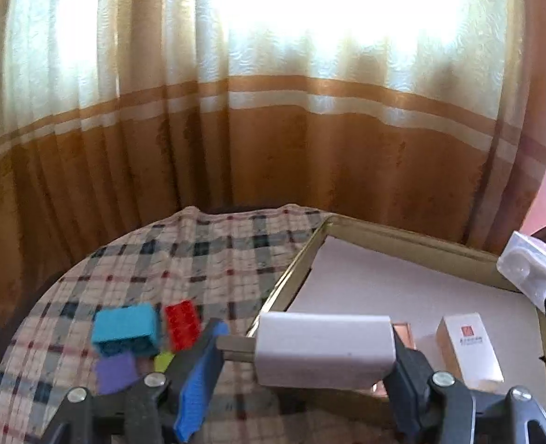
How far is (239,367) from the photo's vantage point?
8.84 inches

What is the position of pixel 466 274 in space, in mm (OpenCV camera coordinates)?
(228, 58, 276)

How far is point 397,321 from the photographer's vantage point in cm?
24.5

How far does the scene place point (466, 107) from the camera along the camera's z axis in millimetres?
420

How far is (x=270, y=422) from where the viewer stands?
180 mm

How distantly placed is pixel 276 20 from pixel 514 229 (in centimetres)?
61.0

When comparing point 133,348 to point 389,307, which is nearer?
point 133,348

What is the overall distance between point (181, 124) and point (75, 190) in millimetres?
497

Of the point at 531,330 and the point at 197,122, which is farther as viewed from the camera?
the point at 197,122

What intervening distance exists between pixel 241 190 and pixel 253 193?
0.027m

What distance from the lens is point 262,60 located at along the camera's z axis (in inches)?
19.15

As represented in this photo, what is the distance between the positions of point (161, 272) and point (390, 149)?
1.402ft

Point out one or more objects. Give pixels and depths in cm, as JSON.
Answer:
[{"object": "shallow cardboard tray", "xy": [400, 254], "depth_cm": 31.1}, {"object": "small white-and-tan carton", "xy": [470, 352], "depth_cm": 17.5}, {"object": "desk", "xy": [195, 259], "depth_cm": 35.2}, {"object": "curtain", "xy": [260, 156], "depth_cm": 58.7}]

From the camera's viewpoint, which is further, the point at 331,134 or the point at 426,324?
the point at 331,134

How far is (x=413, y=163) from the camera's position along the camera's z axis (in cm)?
49.8

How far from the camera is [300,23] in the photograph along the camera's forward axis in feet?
1.465

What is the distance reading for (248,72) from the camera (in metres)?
0.481

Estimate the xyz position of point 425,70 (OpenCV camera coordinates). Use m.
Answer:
(0.268, -0.289, 0.417)
